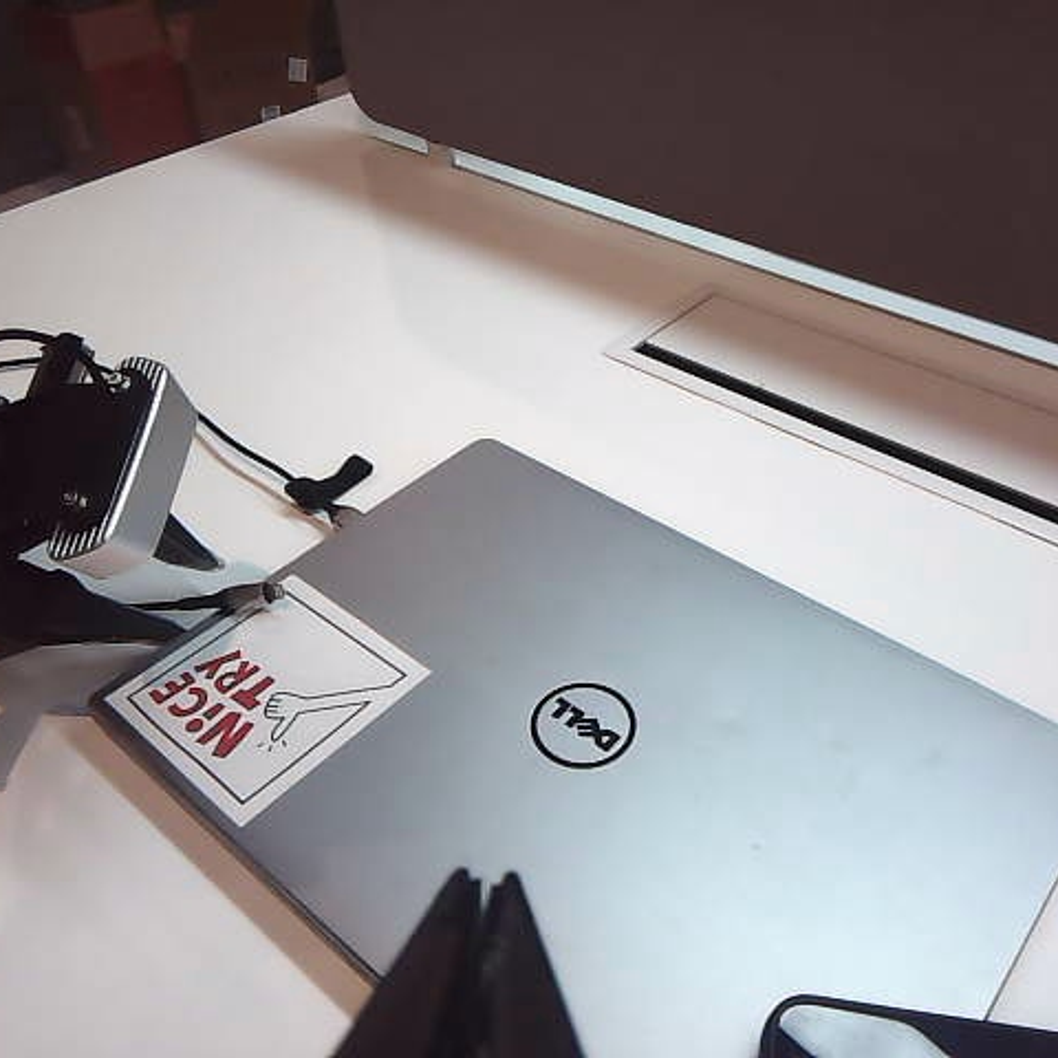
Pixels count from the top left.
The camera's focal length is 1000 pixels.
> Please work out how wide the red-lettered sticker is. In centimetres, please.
The red-lettered sticker is roughly 9.1 cm across.
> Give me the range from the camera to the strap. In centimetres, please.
The depth of the strap is 51.0 cm.
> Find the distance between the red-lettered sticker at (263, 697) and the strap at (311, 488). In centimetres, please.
The vector from the red-lettered sticker to the strap has a length of 14.5 cm.
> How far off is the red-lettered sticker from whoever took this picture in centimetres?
From where the picture was taken, the red-lettered sticker is about 39.5 cm away.
